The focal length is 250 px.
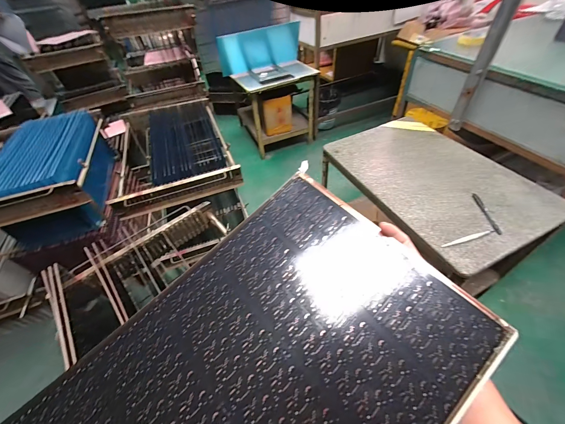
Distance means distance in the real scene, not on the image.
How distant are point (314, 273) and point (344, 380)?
11.1 centimetres

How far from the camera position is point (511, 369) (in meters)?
0.97

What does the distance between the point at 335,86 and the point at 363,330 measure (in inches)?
99.52

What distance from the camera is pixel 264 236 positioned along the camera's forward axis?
33.7cm

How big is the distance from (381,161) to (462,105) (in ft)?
1.01

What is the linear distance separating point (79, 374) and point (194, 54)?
1601 millimetres

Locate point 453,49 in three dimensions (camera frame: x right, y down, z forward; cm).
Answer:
(62.3, -59.2, 90.7)

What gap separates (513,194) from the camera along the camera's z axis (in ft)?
2.25

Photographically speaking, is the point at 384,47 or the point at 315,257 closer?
the point at 315,257

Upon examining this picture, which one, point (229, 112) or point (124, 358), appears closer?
point (124, 358)

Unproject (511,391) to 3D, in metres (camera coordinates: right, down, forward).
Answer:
(0.870, 0.684, 0.942)

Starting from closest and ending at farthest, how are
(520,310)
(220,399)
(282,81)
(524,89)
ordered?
(220,399) → (524,89) → (520,310) → (282,81)

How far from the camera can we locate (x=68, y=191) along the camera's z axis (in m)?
0.77

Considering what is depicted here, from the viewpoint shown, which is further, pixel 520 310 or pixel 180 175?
pixel 520 310

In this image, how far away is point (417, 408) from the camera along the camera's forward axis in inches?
9.19

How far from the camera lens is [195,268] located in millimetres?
332

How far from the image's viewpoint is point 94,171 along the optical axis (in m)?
1.03

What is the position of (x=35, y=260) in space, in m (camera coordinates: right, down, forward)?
(-0.879, 0.174, 0.886)

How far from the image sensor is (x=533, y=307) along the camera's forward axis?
3.266 feet

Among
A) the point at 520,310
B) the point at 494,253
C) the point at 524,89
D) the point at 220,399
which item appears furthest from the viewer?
the point at 520,310

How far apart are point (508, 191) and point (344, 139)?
521mm

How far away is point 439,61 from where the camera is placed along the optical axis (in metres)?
0.83

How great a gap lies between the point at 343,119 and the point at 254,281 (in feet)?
6.50
